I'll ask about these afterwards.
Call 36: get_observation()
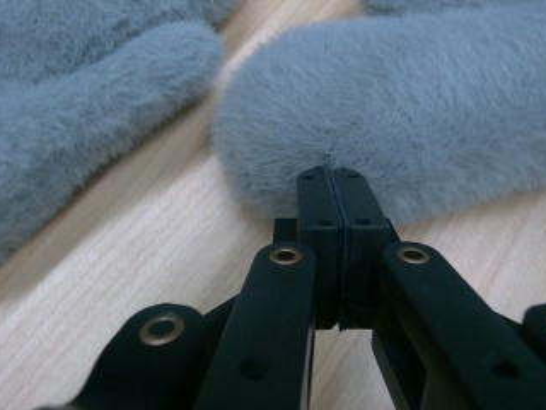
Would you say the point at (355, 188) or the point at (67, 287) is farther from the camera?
The point at (67, 287).

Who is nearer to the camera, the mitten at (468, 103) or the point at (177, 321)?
The point at (177, 321).

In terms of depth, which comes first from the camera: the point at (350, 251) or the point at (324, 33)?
The point at (350, 251).

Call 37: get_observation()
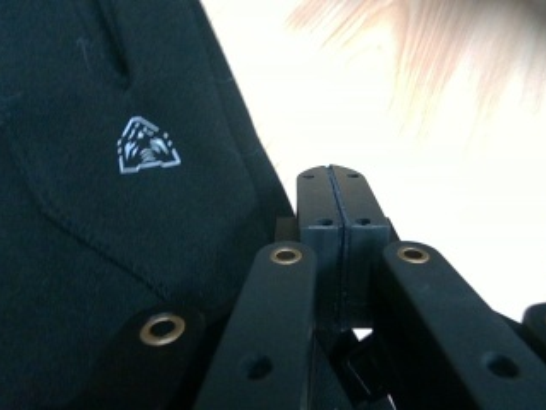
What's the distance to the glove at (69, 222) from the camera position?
9 centimeters.

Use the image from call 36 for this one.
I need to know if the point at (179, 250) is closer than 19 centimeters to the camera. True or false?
True.

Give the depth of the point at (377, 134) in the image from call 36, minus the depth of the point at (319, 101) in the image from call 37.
-3 centimeters.

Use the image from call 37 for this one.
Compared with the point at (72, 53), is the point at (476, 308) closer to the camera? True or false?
True.

